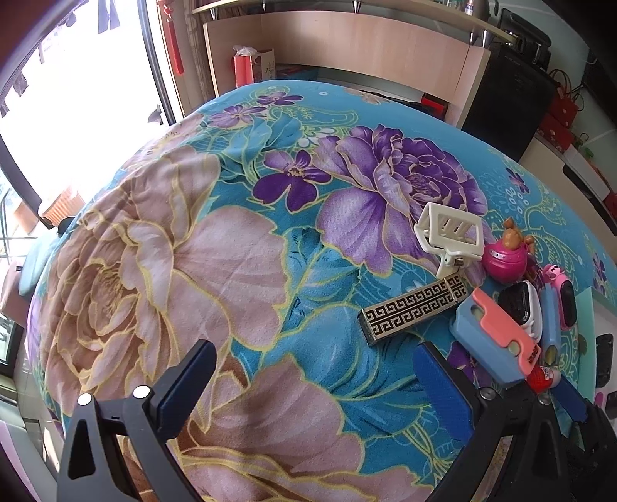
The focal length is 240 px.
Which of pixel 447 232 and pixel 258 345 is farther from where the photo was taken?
pixel 447 232

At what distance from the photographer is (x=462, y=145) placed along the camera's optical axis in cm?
25.0

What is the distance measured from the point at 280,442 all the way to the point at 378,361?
74mm

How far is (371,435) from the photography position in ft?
0.354

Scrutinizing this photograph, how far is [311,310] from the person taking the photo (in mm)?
142

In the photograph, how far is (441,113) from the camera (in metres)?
0.948

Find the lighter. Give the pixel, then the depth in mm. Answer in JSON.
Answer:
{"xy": [413, 309], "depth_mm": 131}

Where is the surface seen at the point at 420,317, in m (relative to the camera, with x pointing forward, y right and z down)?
(0.129, 0.063, 0.027)

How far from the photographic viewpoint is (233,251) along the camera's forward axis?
0.521ft

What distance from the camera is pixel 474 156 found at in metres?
0.239

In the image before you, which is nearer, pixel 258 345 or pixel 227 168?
pixel 258 345

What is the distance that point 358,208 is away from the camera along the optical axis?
0.183 m

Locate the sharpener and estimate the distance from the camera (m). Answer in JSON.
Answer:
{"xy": [489, 335], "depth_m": 0.109}

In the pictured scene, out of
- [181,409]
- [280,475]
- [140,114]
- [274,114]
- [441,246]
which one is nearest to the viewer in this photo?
[181,409]

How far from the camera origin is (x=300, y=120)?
0.809ft

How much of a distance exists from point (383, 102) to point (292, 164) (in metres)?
0.232

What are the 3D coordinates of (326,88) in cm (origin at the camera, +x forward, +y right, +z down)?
(30.5, 2.1, -30.4)

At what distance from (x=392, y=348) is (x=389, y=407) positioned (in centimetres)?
3.7

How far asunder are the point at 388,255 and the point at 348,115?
0.216m
